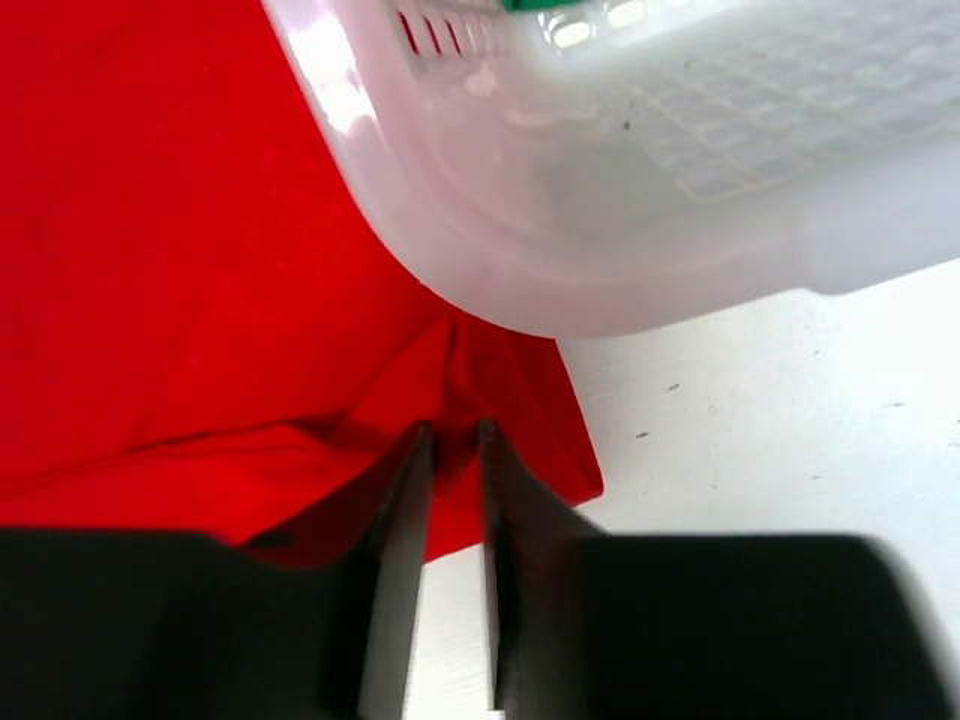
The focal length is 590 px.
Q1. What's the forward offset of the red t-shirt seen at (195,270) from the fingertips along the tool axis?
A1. Around 6.3 centimeters forward.

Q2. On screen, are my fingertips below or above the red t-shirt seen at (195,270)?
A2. In the image, the fingertips are below the red t-shirt seen at (195,270).

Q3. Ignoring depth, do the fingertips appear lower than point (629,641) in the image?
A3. No.

